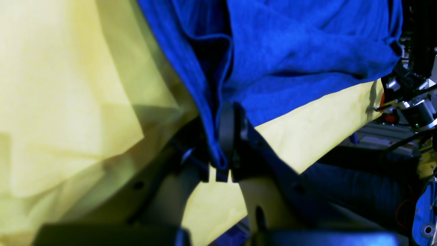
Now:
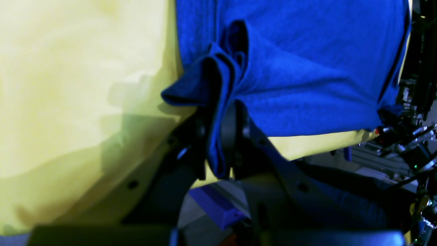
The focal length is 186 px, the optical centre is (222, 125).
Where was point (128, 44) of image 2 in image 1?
[26, 170]
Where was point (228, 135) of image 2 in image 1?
moved
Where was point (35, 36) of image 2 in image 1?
out of view
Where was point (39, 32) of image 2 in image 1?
out of view
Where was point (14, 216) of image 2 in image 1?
out of view
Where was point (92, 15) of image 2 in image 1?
out of view
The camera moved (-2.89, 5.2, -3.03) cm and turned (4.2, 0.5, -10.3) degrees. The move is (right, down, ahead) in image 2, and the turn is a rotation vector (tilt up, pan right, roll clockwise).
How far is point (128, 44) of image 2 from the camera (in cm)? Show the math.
In image 1: (26, 170)
Lens distortion: too large to triangulate
Depth ≈ 9.9 cm
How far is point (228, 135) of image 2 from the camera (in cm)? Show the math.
In image 1: it moved, so can't triangulate
Depth ≈ 9.4 cm
